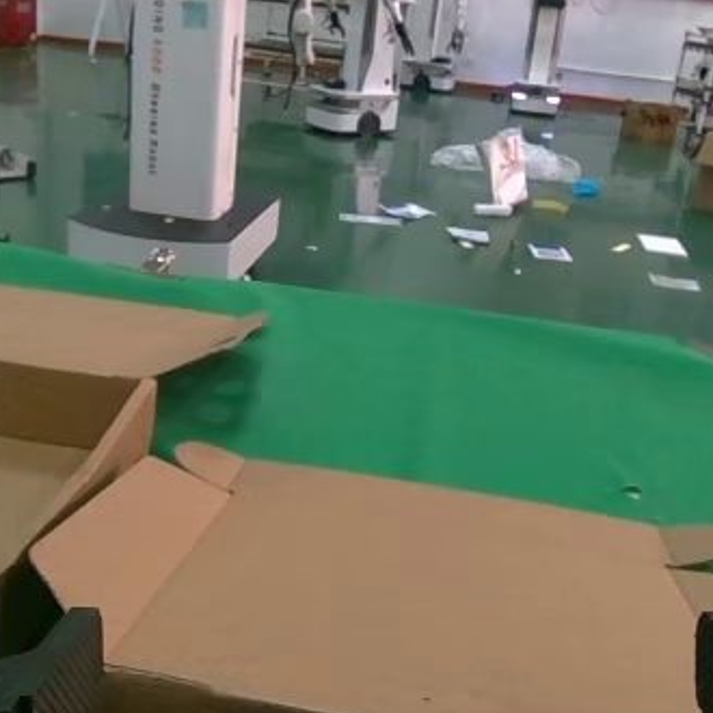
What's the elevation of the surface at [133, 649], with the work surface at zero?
2.0 inches
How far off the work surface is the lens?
11.0 inches
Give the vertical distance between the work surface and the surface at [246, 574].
1.2 inches
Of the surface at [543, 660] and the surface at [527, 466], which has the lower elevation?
the surface at [527, 466]
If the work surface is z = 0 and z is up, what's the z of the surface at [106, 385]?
1.7 inches
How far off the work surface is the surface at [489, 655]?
1.3 inches
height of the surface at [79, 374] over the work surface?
1.9 inches
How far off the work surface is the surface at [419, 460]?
0.0 inches
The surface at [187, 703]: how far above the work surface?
1.8 inches
